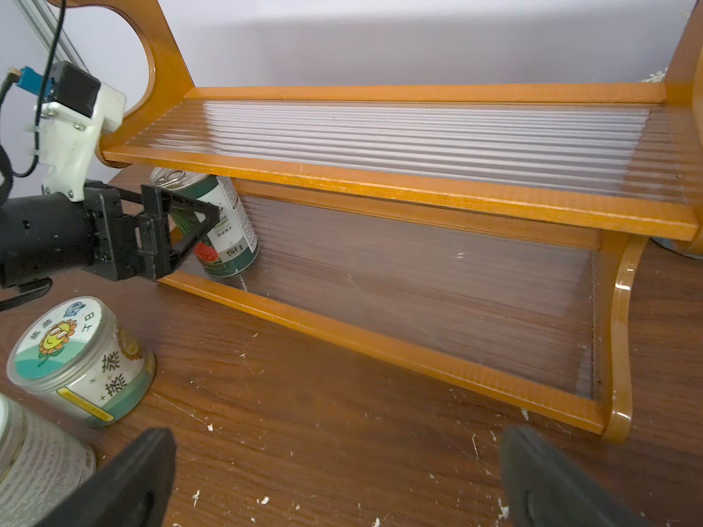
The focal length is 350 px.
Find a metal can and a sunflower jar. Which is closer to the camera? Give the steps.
Metal can: pixel (220, 227), depth ~ 37.2 cm
Sunflower jar: pixel (81, 361), depth ~ 29.2 cm
Depths: 29.2 < 37.2
Closer: sunflower jar
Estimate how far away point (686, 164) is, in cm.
19.1
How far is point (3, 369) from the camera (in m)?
0.417
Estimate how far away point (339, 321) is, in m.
0.361
